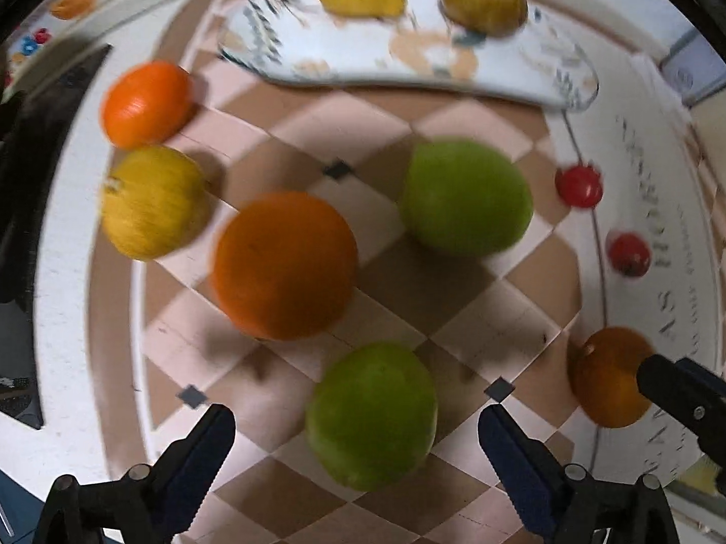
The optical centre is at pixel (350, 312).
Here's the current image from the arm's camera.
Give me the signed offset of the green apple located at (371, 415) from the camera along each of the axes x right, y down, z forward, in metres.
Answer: (0.006, 0.034, 0.102)
